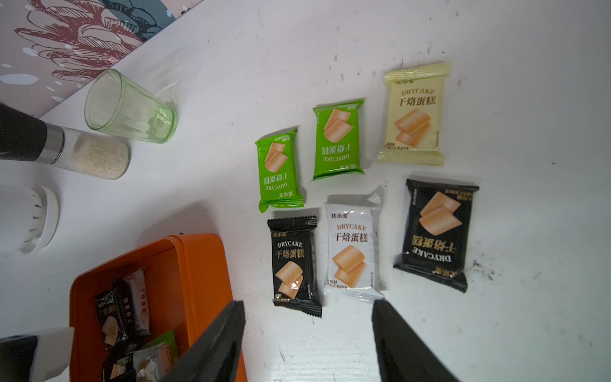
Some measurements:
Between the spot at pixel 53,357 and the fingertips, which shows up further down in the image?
The spot at pixel 53,357
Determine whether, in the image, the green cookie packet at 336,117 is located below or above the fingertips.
Above
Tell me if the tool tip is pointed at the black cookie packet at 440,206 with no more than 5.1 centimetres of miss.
Nope
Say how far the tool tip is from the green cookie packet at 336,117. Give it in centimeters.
17.4 centimetres
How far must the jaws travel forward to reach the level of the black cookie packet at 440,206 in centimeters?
9.0 centimetres
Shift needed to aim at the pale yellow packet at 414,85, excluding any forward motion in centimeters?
9.8 centimetres right, 7.9 centimetres up
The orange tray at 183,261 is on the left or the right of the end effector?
Left
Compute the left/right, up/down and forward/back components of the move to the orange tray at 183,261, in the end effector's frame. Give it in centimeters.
12.0 centimetres left, 6.5 centimetres down, 9.4 centimetres forward
